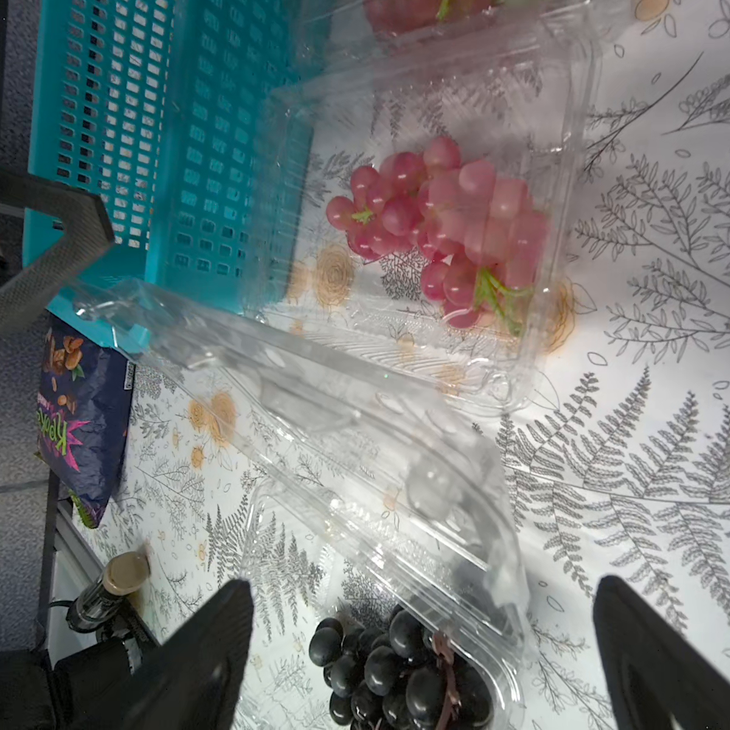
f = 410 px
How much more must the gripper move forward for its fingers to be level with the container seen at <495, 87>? The container seen at <495, 87> is 19.1 cm ahead.
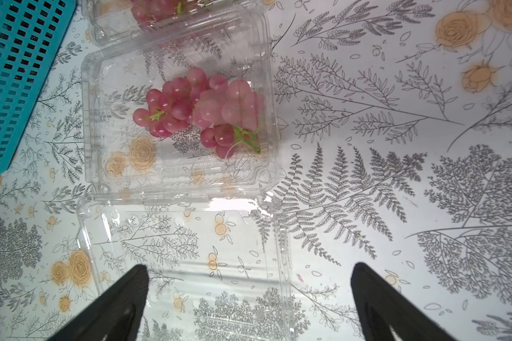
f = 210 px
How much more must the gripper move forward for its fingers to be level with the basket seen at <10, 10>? The basket seen at <10, 10> is 21.8 cm ahead.
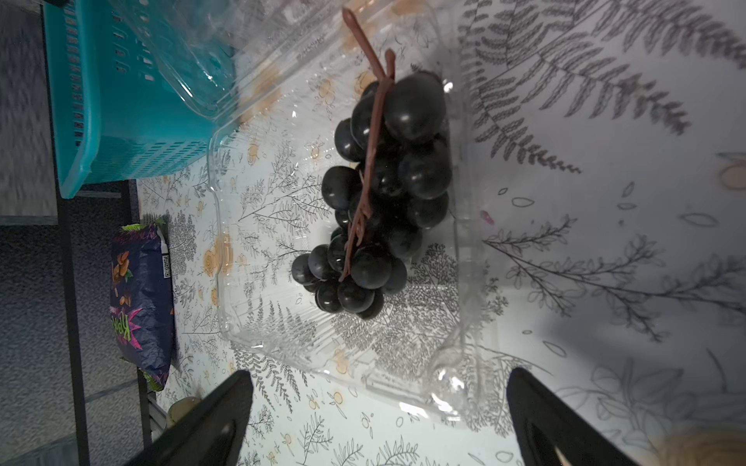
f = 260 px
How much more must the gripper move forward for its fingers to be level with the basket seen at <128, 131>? The basket seen at <128, 131> is 13.6 cm ahead.
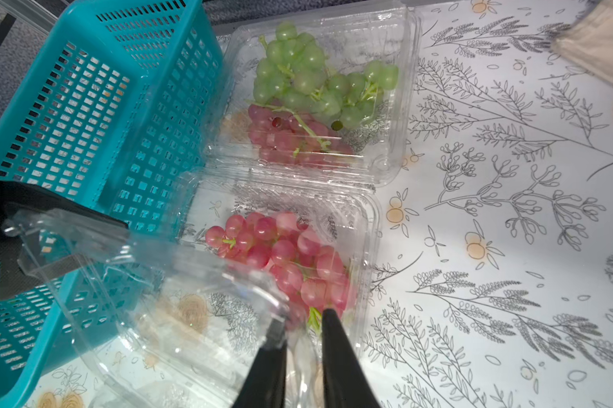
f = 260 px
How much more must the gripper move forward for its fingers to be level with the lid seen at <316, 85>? The lid seen at <316, 85> is 17.1 cm ahead.
